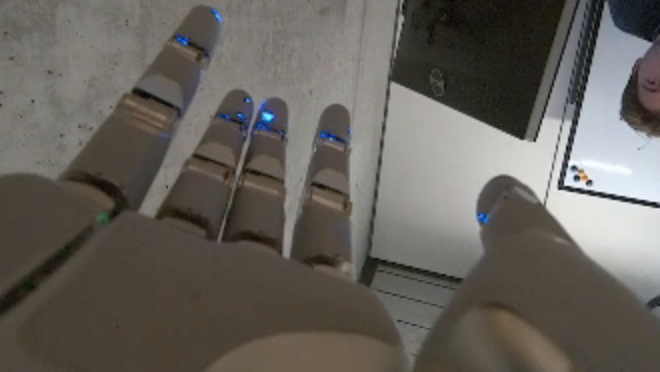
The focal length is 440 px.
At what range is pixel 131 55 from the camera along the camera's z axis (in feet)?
1.610

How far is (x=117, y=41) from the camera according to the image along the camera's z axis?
468 mm

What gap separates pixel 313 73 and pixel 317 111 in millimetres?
128

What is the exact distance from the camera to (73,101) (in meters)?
0.430

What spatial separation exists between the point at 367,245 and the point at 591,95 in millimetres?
1322

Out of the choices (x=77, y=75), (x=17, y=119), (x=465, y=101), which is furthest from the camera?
(x=465, y=101)

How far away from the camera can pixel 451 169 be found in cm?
237.2

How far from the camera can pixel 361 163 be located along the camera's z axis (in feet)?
6.556

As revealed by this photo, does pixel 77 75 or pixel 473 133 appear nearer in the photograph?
pixel 77 75

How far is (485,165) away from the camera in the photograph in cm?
231.7

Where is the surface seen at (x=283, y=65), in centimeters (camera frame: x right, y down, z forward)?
(-9.8, -23.8, 91.5)

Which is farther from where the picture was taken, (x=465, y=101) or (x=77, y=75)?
(x=465, y=101)

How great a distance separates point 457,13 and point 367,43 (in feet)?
2.298

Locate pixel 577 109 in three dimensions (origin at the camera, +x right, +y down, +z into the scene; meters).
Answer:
(1.071, -0.313, 1.873)

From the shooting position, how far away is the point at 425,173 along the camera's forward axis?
2417 mm

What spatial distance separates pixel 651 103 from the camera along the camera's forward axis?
126.4 cm

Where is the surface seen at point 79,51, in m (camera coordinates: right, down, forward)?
(-0.242, -0.122, 0.423)

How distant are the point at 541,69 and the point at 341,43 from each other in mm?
669

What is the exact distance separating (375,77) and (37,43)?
1648mm

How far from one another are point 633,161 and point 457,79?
1338 mm

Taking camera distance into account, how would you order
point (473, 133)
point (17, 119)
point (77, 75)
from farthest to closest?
point (473, 133) > point (77, 75) > point (17, 119)

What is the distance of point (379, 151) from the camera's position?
2.407 metres
